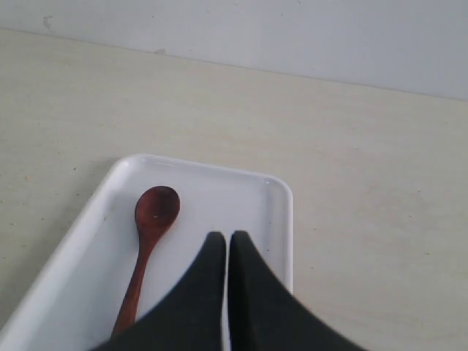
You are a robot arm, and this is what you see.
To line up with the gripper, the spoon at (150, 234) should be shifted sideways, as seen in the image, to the right.
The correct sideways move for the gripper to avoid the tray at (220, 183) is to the right.
